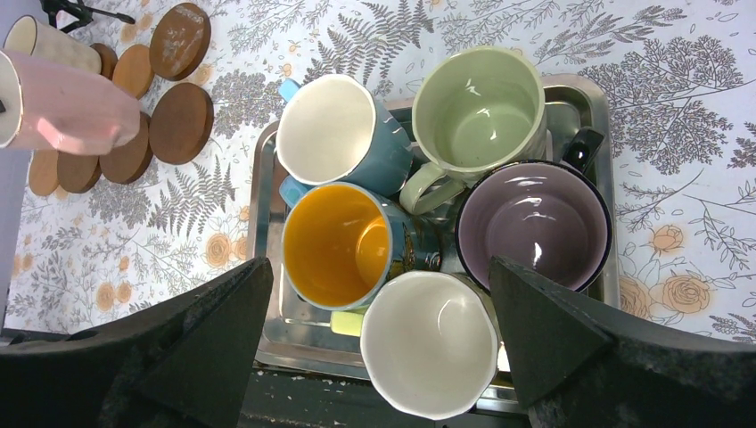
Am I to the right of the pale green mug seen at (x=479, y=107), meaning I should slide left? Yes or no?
no

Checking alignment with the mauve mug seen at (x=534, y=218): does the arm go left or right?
right

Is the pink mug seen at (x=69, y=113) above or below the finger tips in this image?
above

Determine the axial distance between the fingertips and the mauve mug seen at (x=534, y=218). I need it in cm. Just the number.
11.2

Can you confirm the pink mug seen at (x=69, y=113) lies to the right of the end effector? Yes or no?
no

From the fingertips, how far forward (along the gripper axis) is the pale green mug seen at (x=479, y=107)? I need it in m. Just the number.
0.206

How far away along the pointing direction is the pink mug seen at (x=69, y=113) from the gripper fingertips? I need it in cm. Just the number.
21.0

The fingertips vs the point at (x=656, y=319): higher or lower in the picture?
higher

